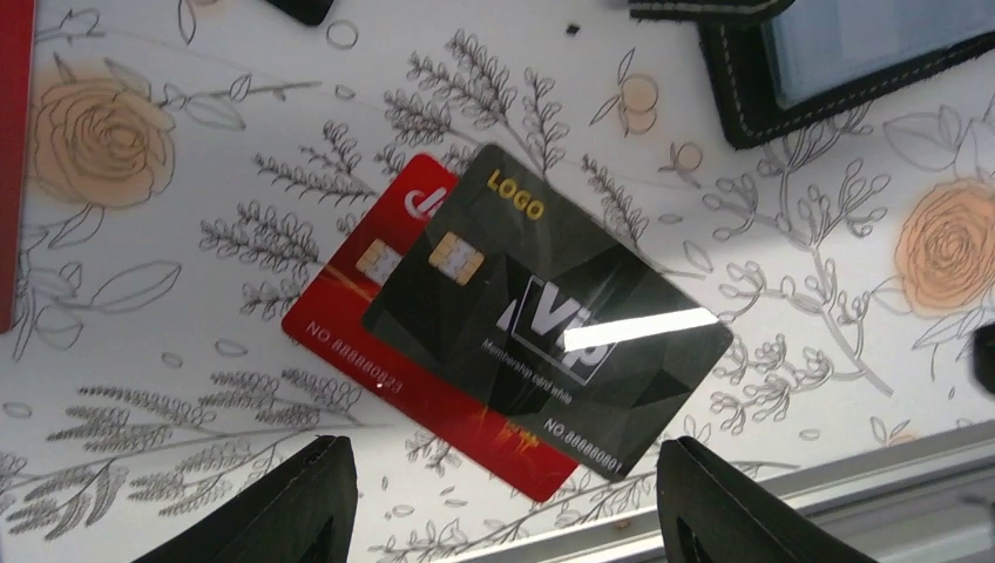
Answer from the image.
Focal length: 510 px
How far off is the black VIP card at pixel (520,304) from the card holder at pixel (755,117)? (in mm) Just about 74 millimetres.
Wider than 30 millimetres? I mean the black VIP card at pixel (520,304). yes
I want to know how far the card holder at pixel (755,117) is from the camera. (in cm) I'd estimate 12.4 centimetres.
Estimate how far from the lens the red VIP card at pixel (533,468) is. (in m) That's 0.138 metres.
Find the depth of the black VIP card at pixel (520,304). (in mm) Estimated at 126 millimetres.
